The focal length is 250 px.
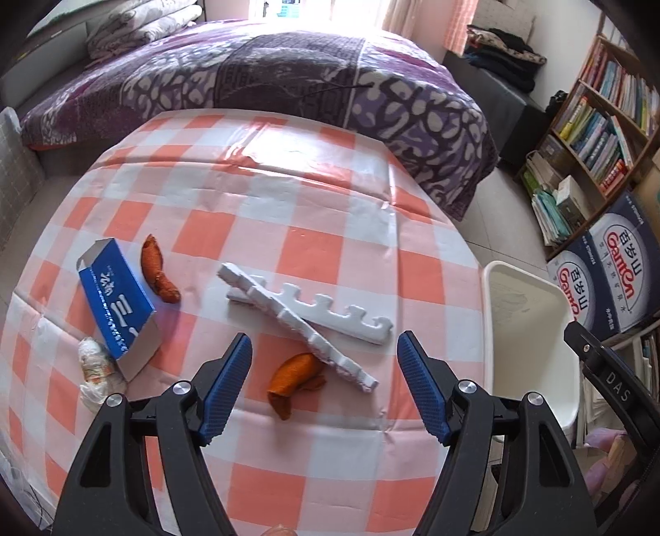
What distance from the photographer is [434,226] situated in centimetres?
29.1

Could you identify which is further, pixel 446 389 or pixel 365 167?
pixel 365 167

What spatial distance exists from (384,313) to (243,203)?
18.1 centimetres

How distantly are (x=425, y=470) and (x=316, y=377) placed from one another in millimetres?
130

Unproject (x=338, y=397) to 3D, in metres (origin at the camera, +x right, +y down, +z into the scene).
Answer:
(0.010, 0.096, 0.181)

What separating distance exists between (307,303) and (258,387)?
0.081 metres

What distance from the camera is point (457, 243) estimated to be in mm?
284

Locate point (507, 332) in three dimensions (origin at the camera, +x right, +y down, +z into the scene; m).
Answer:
(0.353, 0.114, 0.390)

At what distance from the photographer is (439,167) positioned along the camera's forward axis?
0.398m

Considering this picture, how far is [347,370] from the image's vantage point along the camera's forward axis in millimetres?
175

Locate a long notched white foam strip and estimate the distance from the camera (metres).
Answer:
(311, 334), 0.179 metres

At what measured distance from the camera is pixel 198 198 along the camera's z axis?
0.250m

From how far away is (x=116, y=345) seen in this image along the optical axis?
0.454 feet

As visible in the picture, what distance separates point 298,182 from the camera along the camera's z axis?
0.276 meters

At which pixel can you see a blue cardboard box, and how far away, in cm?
(119,298), 15.5 cm

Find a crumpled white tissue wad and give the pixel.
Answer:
[96, 371]

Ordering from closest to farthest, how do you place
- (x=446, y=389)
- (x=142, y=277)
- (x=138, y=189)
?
(x=446, y=389), (x=142, y=277), (x=138, y=189)

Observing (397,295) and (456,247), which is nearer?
(397,295)

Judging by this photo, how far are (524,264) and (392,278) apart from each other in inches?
28.79

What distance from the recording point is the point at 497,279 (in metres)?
0.288
